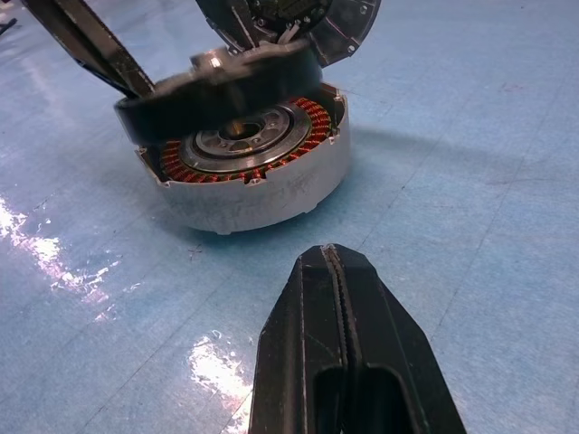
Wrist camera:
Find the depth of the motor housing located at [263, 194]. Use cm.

approx. 13.4 cm

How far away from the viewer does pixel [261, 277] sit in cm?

approx. 14.1 cm

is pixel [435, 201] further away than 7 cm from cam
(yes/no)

yes

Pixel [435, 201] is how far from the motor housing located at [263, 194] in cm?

approx. 7.4 cm

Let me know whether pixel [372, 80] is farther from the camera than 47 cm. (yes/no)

no

